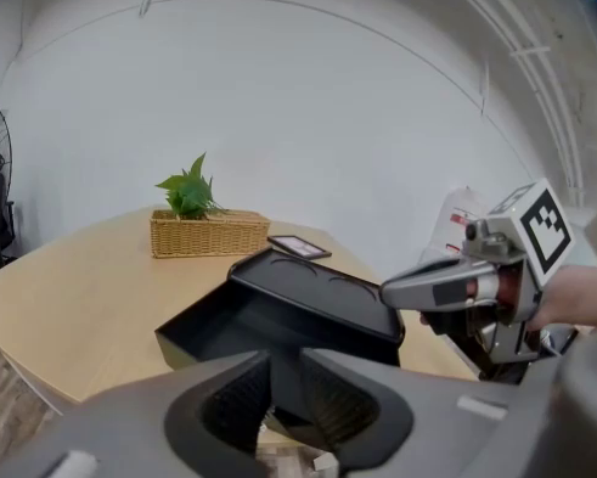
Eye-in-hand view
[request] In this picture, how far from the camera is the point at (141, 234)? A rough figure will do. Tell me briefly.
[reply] Relative to the camera, the point at (141, 234) sits at a depth of 18 in.
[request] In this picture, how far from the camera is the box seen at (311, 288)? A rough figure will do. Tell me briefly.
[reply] Relative to the camera, the box seen at (311, 288) sits at a depth of 10 in.
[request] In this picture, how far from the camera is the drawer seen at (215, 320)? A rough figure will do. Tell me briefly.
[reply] Relative to the camera, the drawer seen at (215, 320) sits at a depth of 9 in.
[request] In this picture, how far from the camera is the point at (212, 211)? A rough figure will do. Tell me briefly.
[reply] Relative to the camera, the point at (212, 211) sits at a depth of 18 in.
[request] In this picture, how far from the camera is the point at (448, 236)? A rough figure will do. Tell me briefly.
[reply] Relative to the camera, the point at (448, 236) sits at a depth of 47 in.
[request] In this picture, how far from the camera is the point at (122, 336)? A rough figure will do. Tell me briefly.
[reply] Relative to the camera, the point at (122, 336) sits at a depth of 6 in.
